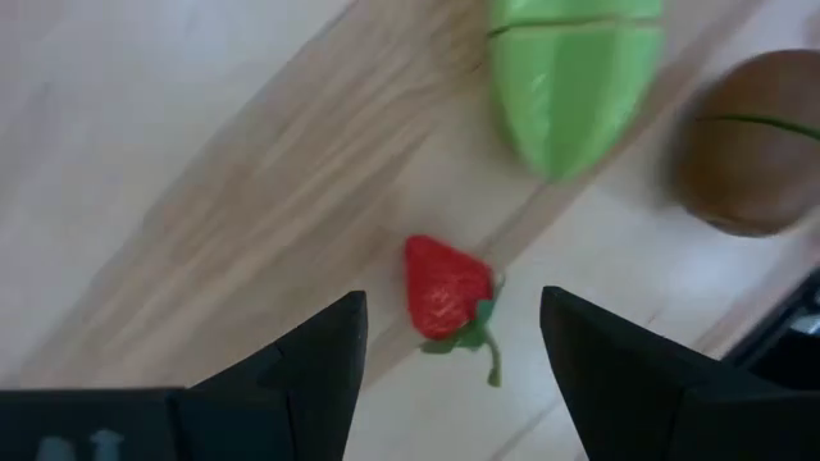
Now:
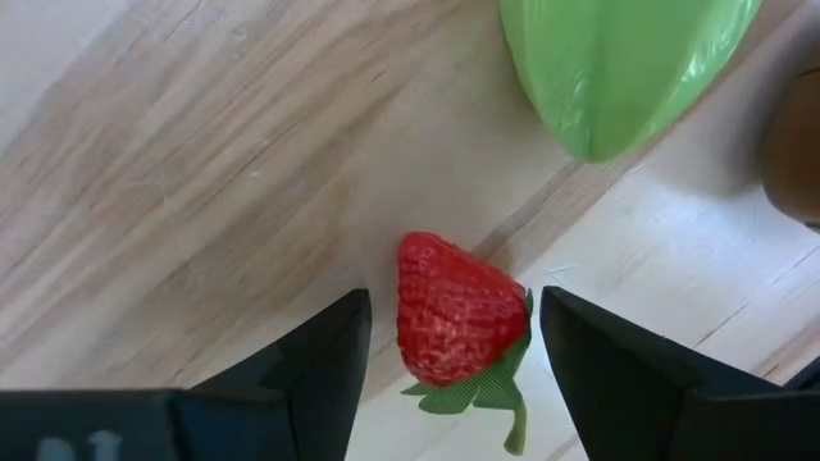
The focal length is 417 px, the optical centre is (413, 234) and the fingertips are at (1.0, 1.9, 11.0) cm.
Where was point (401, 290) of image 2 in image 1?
[409, 273]
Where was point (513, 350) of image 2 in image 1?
[482, 308]
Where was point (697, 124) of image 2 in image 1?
[630, 159]
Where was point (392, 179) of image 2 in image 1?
[421, 196]
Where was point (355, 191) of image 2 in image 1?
[397, 203]
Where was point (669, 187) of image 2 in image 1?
[613, 202]
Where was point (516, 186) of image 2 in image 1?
[504, 202]
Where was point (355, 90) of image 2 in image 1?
[398, 136]
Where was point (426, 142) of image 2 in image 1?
[442, 172]
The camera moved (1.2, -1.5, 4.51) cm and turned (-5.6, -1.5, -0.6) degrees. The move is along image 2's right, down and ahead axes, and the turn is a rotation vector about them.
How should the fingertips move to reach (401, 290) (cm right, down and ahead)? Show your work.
Same point in image 1: (409, 273)
Lens distortion: small
With the camera's turn undone = (409, 273) rotated by (5.6, 1.5, 0.6) degrees = (420, 232)
Parallax in y = 232 - 290 = -58 px
Pixels from centre = 232 - 234 = -2 px
Depth = (focal length * move down - pixels from centre * move ahead) / parallax = (417 * (-1.5) - (-2) * 4.51) / (-58) = (-625.5 - (-9.02)) / (-58) = -616.48 / (-58) = 10.6 cm
Right of the camera = (x - centre x) * depth / focal length = (401 - 413) * 10.6 / 417 = -0.3 cm
Down from the camera = (y - centre y) * depth / focal length = (290 - 234) * 10.6 / 417 = 1.4 cm
Offset = (right, down, depth) - fingertips = (-0.3, 1.4, 10.6) - (1.0, 1.9, 11.0) = (-1.3, -0.5, -0.4) cm
Would closing now pinch that exact spot? yes
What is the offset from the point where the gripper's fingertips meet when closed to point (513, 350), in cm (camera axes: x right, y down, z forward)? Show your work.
Same point in image 1: (482, 308)
Lens distortion: small
With the camera's turn undone = (482, 308) rotated by (5.6, 1.5, 0.6) degrees = (492, 268)
Parallax in y = 268 - 350 = -82 px
Pixels from centre = 268 - 234 = 34 px
Depth = (focal length * move down - pixels from centre * move ahead) / parallax = (417 * (-1.5) - 34 * 4.51) / (-82) = (-625.5 - 153.34) / (-82) = -778.84 / (-82) = 9.5 cm
Right of the camera = (x - centre x) * depth / focal length = (513 - 413) * 9.5 / 417 = 2.3 cm
Down from the camera = (y - centre y) * depth / focal length = (350 - 234) * 9.5 / 417 = 2.6 cm
Offset = (right, down, depth) - fingertips = (2.3, 2.6, 9.5) - (1.0, 1.9, 11.0) = (1.3, 0.7, -1.5) cm
Would closing now pinch that exact spot? yes
